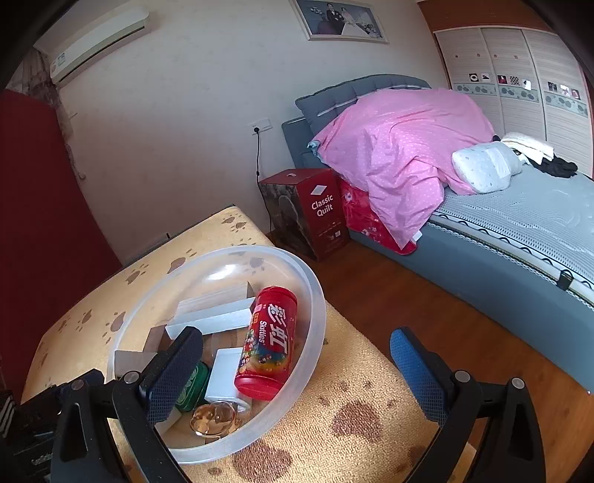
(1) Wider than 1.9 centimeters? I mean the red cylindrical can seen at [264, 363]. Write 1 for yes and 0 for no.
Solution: 1
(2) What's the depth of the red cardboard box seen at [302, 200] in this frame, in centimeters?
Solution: 121.9 centimeters.
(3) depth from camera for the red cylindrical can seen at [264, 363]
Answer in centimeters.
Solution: 12.7 centimeters.
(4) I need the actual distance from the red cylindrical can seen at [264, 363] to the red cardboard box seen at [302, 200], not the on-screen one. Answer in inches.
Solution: 45.8 inches.
